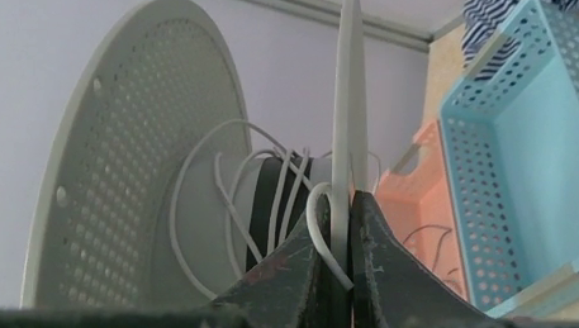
Distance from the spot at (281,164) to the spot at (526,204) in inches? Number only. Answer: 20.2
Next: the spot at (444,123) or the spot at (322,223), which is closer to the camera? Answer: spot at (322,223)
At what distance from the camera does the spot at (281,164) appear in inches? Number only. Answer: 7.4
Not the pixel distance, the real one: how far is the spot at (397,19) from the spot at (421,232) in inches? Number only. Answer: 15.1
How far apart are the spot at (444,123) and the spot at (499,60) in real space, point to point in inches? Number only. Answer: 4.3
What is the depth value of the spot at (397,19) in inches? Number only. Answer: 37.8
How far is the spot at (526,204) from where the picture was taken in inches? Number only. Answer: 24.3
